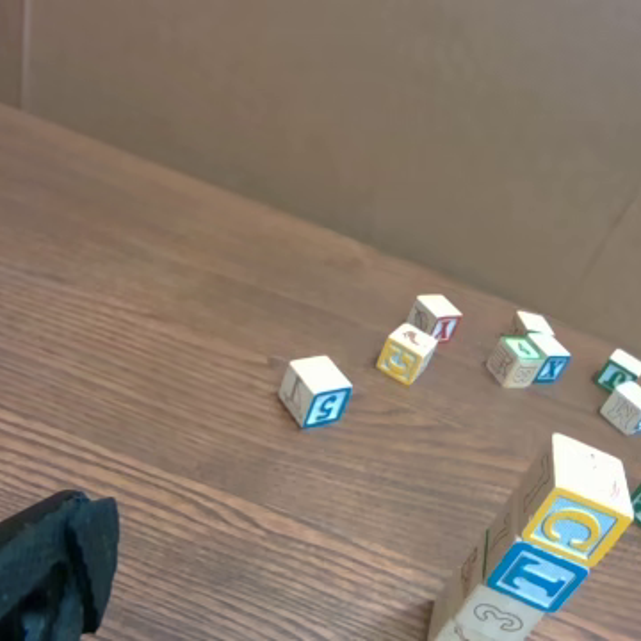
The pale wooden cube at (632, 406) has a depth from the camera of 19 inches.
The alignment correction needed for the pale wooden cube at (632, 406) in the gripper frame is 8 inches to the right and 8 inches down.
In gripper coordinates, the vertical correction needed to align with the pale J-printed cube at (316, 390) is 4 inches down.
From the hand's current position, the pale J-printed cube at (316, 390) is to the left.
